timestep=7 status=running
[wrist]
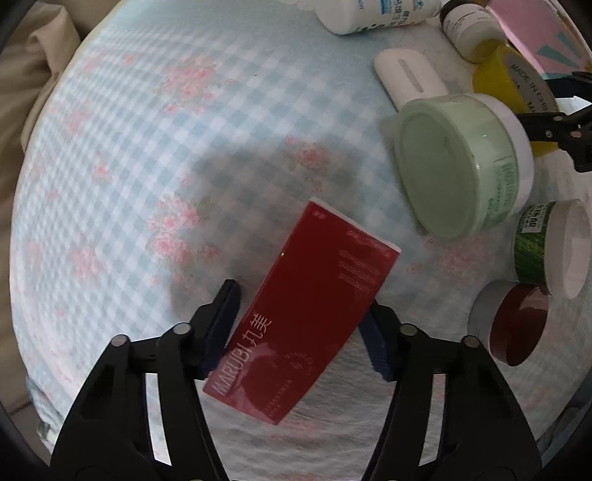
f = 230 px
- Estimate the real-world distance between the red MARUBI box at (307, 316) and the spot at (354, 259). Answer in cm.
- 3 centimeters
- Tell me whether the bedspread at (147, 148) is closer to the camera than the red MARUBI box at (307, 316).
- no
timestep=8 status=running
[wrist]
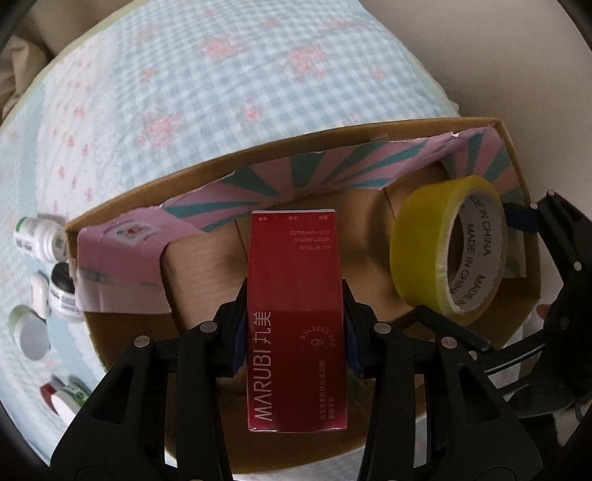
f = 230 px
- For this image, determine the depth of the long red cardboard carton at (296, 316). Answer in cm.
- 9 centimeters
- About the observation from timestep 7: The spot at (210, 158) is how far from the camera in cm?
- 13 centimeters
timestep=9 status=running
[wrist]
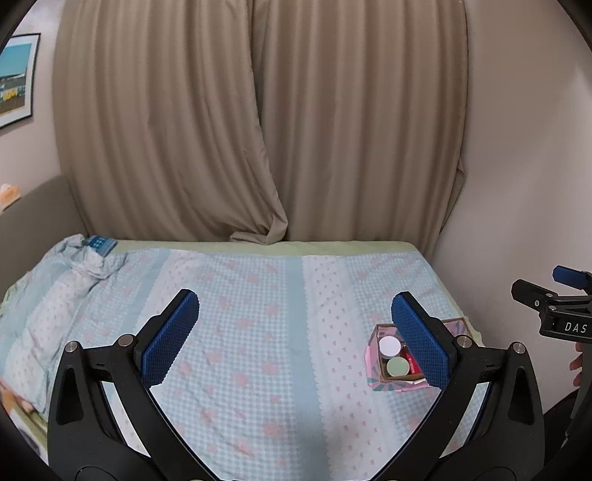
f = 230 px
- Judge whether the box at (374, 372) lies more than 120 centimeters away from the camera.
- no
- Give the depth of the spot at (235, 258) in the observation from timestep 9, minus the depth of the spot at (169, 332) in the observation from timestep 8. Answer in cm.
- 85 centimeters
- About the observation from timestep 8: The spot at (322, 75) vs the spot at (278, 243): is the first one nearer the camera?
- no
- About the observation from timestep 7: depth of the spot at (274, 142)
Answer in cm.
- 13 centimeters
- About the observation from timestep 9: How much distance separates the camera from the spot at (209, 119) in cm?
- 78 centimeters
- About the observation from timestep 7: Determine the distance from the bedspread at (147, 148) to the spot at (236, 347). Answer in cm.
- 15 centimeters
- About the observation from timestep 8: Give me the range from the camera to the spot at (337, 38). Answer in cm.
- 18 centimeters
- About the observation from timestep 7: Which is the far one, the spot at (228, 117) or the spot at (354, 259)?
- the spot at (228, 117)
